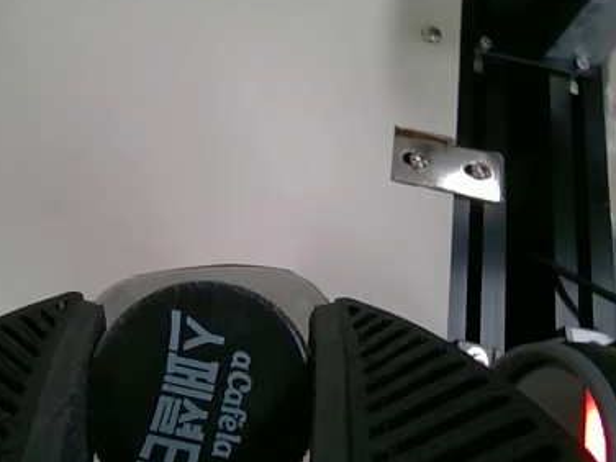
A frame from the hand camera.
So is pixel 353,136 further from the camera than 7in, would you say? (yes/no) Yes
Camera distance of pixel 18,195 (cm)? About 33.6cm
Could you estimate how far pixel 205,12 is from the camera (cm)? About 40.5cm
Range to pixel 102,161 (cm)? About 35.3cm
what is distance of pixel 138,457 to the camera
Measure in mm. About 101mm
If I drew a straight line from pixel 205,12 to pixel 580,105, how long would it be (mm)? About 256mm
